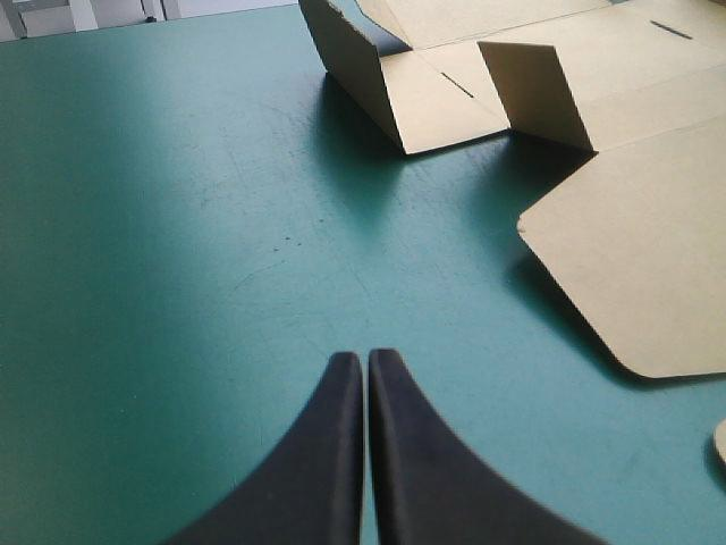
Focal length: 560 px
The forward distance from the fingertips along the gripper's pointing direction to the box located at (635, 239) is 27.4 centimetres.
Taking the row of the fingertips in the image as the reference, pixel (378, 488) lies below it.
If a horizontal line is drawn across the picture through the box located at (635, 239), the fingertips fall below it.
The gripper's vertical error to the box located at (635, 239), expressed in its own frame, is 6.7 centimetres down.
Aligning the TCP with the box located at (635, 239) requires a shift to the right.
